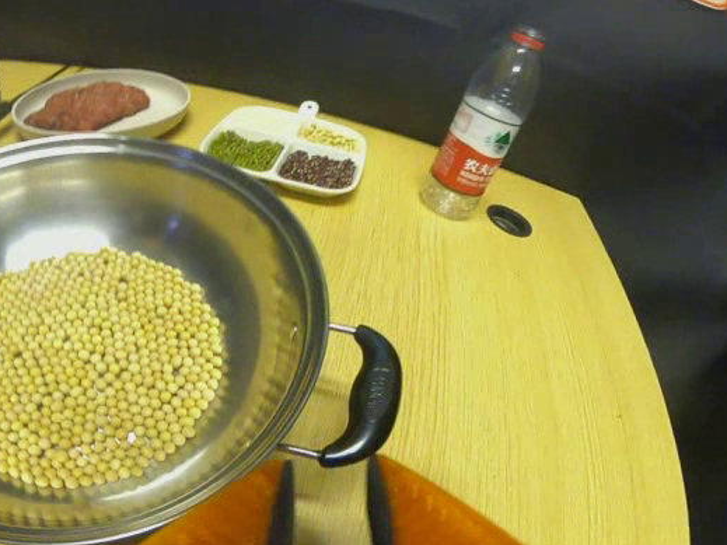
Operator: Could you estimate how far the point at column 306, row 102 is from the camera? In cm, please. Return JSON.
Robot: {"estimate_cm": 51.3}
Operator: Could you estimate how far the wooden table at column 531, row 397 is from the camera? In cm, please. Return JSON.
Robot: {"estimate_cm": 28.3}
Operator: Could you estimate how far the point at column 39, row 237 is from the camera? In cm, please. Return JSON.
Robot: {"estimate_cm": 21.9}
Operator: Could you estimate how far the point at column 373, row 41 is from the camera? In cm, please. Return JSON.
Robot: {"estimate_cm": 47.1}
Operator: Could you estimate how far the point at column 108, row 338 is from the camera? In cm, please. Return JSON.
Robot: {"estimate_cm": 19.8}
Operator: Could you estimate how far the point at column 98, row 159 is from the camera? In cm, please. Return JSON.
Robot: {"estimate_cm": 23.0}
